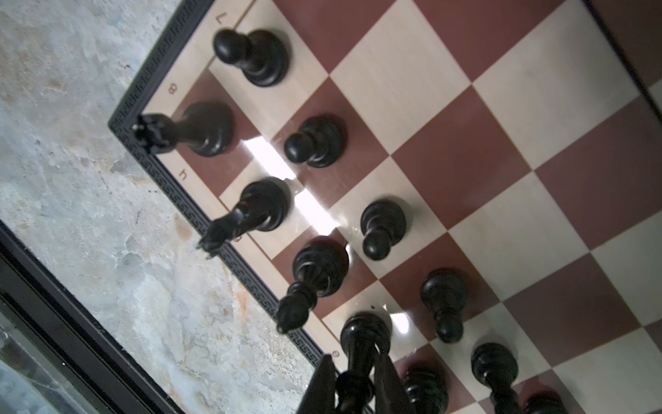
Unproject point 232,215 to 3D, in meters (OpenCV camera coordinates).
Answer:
(-0.028, 0.002, 0.084)

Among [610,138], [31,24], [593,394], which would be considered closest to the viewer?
[610,138]

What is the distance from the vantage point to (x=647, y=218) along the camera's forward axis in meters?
0.077

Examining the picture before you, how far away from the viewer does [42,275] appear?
0.182 meters

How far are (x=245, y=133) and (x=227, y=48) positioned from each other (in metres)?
0.033

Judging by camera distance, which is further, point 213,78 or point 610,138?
point 213,78

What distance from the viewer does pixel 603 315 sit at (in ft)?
0.286

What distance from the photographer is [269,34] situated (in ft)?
0.295

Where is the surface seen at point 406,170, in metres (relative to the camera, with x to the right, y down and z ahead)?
(0.026, -0.011, 0.093)

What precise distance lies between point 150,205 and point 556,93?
172 mm

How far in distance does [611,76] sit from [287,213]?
0.348ft

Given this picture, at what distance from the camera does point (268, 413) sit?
0.166 m

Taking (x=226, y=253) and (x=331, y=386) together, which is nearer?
(x=331, y=386)

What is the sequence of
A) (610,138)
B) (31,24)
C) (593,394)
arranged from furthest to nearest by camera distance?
(31,24) > (593,394) > (610,138)

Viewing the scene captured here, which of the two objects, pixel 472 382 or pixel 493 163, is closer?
pixel 493 163

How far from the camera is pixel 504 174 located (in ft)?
0.278

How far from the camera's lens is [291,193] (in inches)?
4.20

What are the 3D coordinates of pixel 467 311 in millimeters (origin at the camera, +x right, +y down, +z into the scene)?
(50, 36, 100)

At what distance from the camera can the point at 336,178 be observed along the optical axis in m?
0.100

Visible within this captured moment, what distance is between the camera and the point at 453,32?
3.11 inches

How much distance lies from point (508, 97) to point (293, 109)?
0.219 feet

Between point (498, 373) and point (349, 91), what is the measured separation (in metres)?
0.103

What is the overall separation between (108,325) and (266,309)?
0.124 m
